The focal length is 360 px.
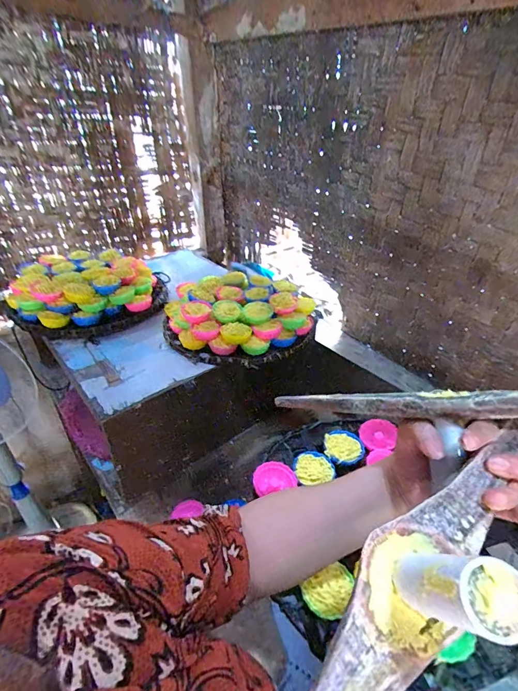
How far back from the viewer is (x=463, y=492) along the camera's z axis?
26.0cm

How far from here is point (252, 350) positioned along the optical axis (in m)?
0.716

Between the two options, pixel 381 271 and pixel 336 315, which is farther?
pixel 336 315

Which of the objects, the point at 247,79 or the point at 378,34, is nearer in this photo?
the point at 378,34

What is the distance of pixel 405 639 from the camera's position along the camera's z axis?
0.217 metres

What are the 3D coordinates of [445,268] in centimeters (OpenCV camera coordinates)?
(39.4, -16.4, 76.1)

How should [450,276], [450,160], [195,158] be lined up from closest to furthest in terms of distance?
[450,160]
[450,276]
[195,158]

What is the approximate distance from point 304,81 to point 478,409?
92.4 cm

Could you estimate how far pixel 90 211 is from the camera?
1226 mm

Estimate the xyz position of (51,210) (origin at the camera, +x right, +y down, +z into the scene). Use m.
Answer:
(-0.661, -0.430, 1.148)

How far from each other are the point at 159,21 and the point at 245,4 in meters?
0.279

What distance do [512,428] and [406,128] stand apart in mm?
679

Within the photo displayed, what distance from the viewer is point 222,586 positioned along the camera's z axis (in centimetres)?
30.3

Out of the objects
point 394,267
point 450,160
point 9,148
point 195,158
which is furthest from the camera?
point 195,158

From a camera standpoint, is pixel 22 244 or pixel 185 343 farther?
pixel 22 244

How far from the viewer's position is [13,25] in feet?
2.894

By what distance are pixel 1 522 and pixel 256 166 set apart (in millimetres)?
1219

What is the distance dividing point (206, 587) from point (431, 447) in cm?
21.1

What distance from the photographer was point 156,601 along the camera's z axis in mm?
246

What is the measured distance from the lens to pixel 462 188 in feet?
2.214

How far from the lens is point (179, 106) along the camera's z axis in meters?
1.192

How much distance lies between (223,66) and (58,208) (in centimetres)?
67.1

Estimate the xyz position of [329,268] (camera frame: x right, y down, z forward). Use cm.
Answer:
(21.1, -23.2, 108.0)
